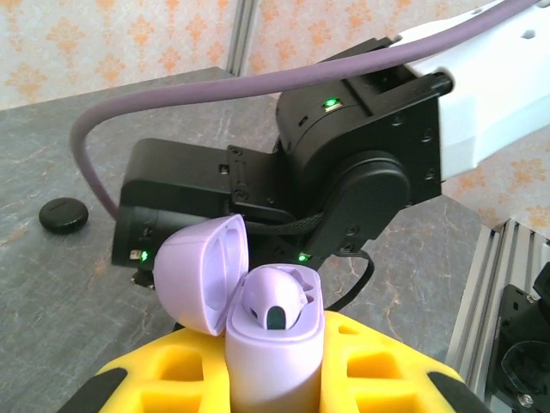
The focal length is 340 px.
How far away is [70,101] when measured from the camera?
581 millimetres

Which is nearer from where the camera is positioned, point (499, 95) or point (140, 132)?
point (499, 95)

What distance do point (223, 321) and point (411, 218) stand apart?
0.57 metres

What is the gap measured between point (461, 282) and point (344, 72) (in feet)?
1.57

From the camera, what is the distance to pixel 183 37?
728 mm

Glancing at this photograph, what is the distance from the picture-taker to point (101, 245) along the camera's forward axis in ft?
1.26

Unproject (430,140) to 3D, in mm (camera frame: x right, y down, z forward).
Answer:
(66, -28, 139)

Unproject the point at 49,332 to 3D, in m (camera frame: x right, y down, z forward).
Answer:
(-0.201, 0.114, 0.304)

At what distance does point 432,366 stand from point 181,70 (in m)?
0.83

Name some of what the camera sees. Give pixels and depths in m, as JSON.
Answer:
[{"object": "lilac charging case", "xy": [273, 361], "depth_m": 0.060}, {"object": "seated earbud", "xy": [273, 301], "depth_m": 0.064}]

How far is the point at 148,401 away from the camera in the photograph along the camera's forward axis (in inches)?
2.22

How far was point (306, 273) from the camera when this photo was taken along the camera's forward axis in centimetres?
9.0

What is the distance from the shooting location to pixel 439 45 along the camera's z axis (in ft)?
0.42

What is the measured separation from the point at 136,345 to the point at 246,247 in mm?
271

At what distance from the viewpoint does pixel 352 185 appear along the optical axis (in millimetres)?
133

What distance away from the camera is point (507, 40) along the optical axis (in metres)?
0.14

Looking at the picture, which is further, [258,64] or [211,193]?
[258,64]

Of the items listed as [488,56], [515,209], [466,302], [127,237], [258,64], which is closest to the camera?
[488,56]
